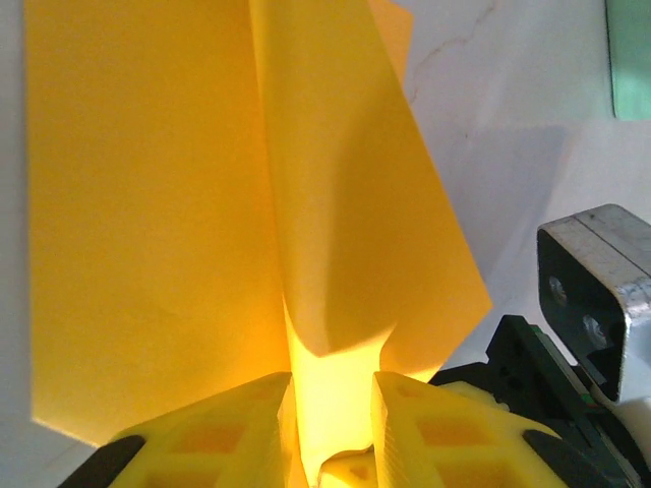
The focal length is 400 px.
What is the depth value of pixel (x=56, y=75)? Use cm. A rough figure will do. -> around 7 cm
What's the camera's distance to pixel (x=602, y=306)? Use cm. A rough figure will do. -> around 11 cm
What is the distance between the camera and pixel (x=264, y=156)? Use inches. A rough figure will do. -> around 4 in
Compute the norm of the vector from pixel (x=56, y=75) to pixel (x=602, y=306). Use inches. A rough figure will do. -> around 5 in
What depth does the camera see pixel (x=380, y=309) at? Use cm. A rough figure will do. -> around 11 cm
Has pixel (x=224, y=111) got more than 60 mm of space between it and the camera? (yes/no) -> yes
